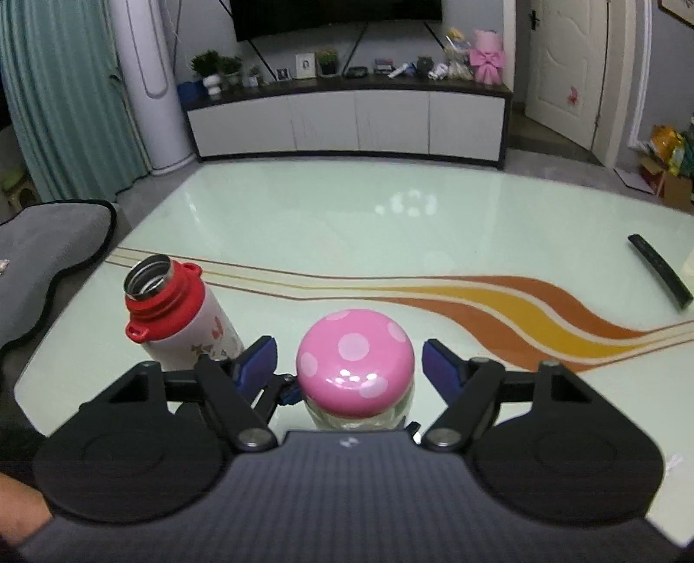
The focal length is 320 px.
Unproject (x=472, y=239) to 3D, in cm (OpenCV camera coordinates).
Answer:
(16.5, -3.9, 40.6)

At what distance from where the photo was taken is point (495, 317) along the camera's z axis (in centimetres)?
31.2

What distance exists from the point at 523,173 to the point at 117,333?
1.795 m

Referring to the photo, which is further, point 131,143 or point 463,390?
point 131,143

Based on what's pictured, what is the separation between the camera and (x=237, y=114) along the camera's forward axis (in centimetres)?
167.5

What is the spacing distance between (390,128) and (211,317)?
1.536 m

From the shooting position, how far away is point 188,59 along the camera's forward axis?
1720 mm

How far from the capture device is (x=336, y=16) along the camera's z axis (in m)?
1.346

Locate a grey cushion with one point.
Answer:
[44, 259]

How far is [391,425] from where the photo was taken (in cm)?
15.3

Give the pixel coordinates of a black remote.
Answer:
(659, 269)

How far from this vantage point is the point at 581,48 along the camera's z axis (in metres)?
1.353

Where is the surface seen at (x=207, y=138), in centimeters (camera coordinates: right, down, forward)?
(-92.2, -85.3, 184.2)

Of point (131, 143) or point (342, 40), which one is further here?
point (131, 143)

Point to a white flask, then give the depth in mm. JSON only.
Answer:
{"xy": [173, 315], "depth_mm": 198}

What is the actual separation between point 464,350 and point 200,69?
2290mm

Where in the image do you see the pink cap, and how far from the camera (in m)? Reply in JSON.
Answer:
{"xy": [354, 368], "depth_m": 0.148}

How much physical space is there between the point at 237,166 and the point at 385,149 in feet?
3.676

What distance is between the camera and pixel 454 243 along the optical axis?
0.404 m

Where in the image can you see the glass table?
(347, 216)

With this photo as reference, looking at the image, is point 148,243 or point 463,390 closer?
point 463,390

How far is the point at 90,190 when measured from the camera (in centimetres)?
155.8
